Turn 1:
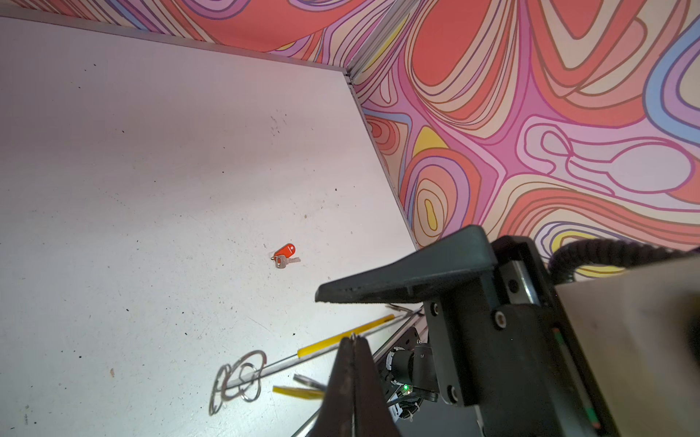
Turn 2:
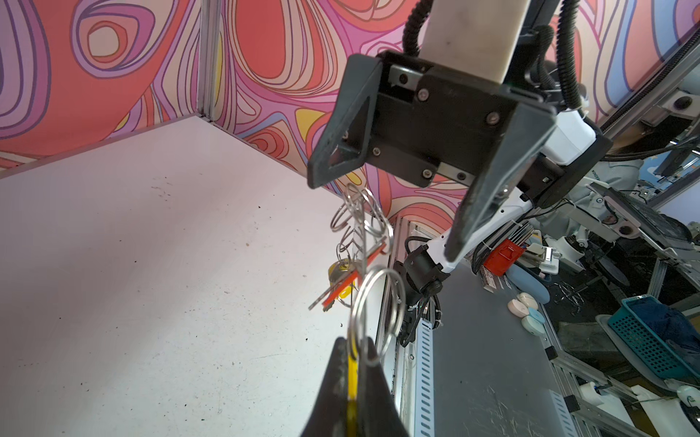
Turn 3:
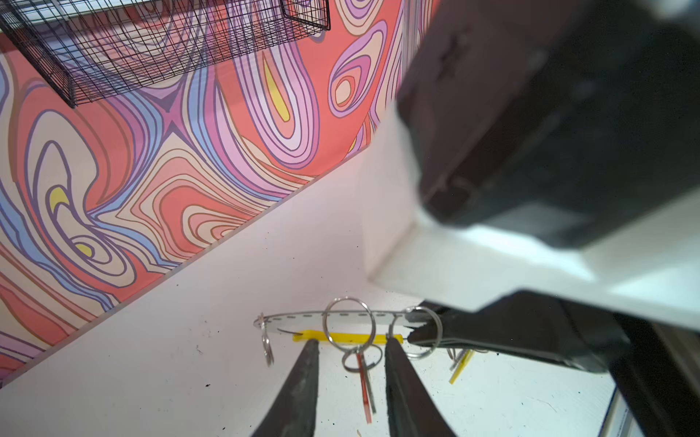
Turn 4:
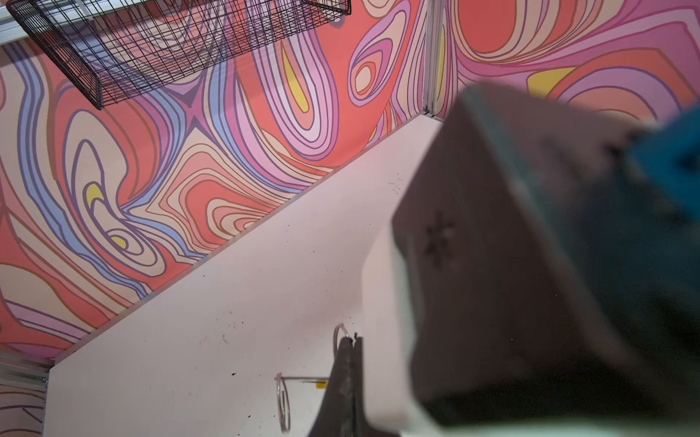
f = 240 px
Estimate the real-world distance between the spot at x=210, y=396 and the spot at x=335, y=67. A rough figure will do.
roughly 702 millimetres
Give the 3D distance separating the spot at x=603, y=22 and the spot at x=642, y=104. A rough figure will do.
roughly 172 millimetres
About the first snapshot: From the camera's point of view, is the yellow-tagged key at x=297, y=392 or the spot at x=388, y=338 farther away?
the spot at x=388, y=338
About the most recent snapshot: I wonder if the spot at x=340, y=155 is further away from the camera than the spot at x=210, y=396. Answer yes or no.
yes
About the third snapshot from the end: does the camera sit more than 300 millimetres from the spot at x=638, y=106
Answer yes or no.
yes
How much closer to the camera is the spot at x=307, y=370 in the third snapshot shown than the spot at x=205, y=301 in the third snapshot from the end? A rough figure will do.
339 millimetres
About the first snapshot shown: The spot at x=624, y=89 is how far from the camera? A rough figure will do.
roughly 430 millimetres
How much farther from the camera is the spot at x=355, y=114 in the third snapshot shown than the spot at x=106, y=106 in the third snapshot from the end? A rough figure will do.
231 millimetres
